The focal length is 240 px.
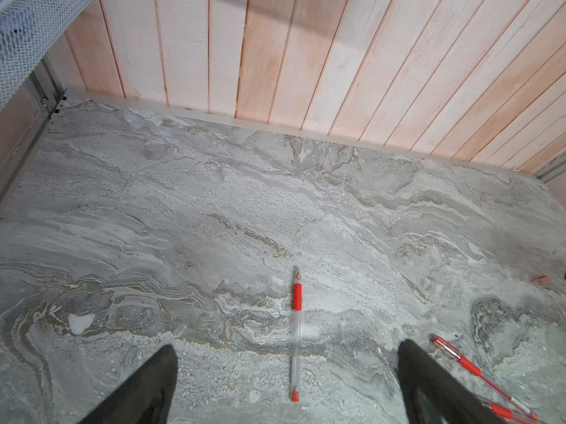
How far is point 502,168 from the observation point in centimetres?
62.5

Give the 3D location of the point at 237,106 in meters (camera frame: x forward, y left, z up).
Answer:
(0.446, 0.083, 0.183)

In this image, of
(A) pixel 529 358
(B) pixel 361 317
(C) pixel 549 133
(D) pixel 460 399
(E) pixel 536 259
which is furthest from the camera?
(C) pixel 549 133

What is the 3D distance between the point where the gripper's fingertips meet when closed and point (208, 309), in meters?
0.192

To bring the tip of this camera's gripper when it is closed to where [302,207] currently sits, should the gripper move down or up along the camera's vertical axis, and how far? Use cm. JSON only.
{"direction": "up", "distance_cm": 5.8}

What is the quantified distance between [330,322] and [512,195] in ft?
1.914

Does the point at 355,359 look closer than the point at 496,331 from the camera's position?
Yes

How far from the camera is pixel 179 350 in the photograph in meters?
0.235

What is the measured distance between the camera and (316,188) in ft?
1.302

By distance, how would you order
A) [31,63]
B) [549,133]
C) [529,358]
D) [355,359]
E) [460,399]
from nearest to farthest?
[460,399], [31,63], [355,359], [529,358], [549,133]

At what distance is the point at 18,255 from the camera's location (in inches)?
9.56

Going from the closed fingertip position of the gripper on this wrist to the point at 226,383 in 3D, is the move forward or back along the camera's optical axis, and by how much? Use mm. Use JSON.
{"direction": "forward", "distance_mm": 136}

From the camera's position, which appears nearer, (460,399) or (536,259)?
(460,399)

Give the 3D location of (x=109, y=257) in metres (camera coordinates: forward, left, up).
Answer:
(0.263, 0.188, -0.047)

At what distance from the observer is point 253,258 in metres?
0.305

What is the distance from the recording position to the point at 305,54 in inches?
15.45

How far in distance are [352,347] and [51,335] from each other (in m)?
0.301

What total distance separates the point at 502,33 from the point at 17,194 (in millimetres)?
723

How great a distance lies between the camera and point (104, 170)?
315 millimetres

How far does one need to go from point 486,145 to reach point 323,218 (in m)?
0.518

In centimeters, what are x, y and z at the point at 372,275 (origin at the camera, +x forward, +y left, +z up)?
(33.8, -12.9, -8.5)

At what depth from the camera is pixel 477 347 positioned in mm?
322

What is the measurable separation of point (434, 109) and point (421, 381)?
1.827 feet

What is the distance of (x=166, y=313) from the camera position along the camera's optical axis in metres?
0.248

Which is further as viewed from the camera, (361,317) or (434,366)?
(361,317)

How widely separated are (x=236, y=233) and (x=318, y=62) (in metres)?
0.302

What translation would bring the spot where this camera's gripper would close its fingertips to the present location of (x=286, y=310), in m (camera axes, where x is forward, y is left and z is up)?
(0.187, -0.002, -0.058)
